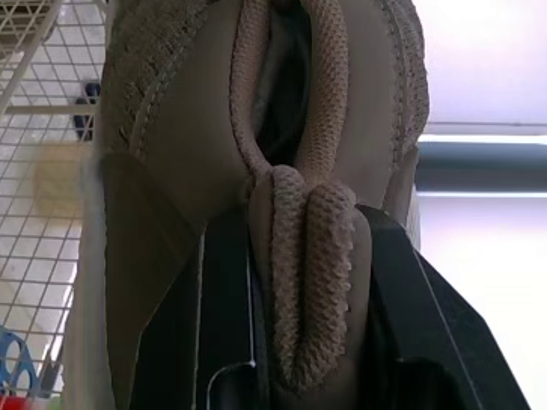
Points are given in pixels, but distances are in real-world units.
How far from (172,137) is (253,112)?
0.58 inches

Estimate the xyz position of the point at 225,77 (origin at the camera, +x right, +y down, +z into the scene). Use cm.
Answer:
(-0.8, -2.1, 9.9)

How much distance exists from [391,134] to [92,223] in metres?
0.060

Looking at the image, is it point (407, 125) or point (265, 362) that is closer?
point (265, 362)

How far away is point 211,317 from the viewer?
0.213ft

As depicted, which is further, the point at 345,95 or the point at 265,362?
the point at 345,95

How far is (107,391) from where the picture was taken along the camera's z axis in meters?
0.102

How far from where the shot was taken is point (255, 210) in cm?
7.9

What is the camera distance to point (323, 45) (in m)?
0.096

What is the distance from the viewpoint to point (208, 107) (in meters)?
0.098

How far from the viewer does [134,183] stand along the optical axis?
107mm

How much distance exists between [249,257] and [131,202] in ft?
0.132

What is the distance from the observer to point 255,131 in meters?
0.101

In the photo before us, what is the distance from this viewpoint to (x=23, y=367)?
1.620ft

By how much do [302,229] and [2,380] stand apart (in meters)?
0.474

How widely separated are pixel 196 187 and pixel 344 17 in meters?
0.039

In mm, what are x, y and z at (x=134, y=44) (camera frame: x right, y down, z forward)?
(-29, -33, 119)

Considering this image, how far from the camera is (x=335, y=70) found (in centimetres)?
9.5

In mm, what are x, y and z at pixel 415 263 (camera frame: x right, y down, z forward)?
(18, 7, 75)

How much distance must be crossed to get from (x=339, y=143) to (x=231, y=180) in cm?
1.8

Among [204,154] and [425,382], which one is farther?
[204,154]
